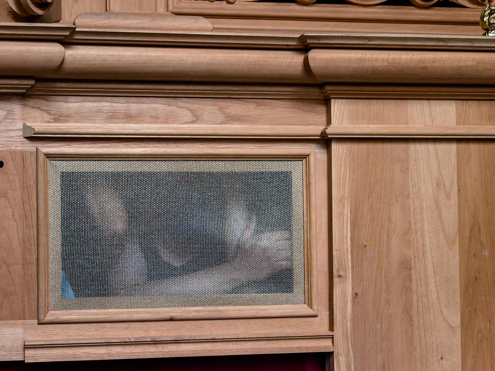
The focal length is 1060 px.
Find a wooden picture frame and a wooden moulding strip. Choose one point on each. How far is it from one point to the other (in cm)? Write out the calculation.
Wooden picture frame: pixel (178, 155), depth ≈ 276.8 cm
Wooden moulding strip: pixel (177, 348), depth ≈ 272.8 cm
Difference in the image plane ≈ 49.9 cm
Depth difference = 276.8 − 272.8 = 4.0 cm
Distance = √(difference in the image plane² + depth difference²) = √(49.9² + 4.0²) = 50.1 cm
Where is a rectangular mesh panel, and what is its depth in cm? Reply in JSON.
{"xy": [174, 232], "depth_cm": 278.8}
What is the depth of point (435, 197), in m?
2.83
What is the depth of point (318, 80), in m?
2.77
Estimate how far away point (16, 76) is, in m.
2.67
